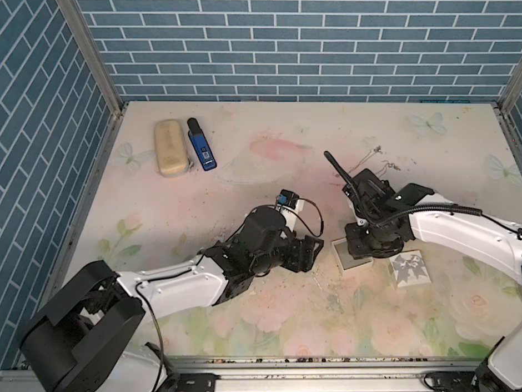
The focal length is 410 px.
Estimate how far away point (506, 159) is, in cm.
112.3
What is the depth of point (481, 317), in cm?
85.4
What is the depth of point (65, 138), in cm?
99.8
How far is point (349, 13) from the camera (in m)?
1.036
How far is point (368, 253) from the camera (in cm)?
78.6
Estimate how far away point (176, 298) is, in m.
0.537
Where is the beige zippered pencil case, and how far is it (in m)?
(171, 151), 1.076 m
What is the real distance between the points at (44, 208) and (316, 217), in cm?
62.3
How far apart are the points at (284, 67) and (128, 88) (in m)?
0.478
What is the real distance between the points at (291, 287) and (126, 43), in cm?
76.5
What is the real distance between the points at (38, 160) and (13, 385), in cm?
43.9
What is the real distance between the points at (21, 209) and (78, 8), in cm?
49.7
